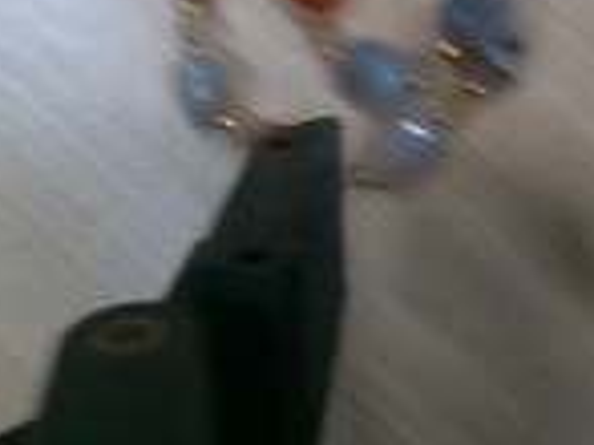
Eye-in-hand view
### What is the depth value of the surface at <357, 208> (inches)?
4.8

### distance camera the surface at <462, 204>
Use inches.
4.7

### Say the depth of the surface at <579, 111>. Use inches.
4.5

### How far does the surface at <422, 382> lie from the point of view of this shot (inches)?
4.9

